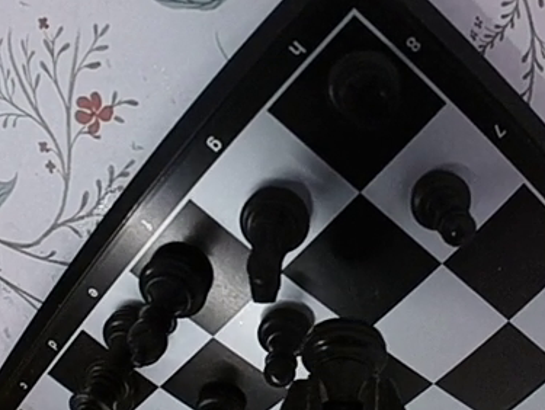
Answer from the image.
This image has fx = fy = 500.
viewer distance to the point at (407, 370) - 5.7 inches
the point at (451, 327) depth estimate - 5.4 inches
lens-to-point at (179, 21) distance - 5.1 inches
sensor-to-point at (381, 90) distance - 4.3 inches
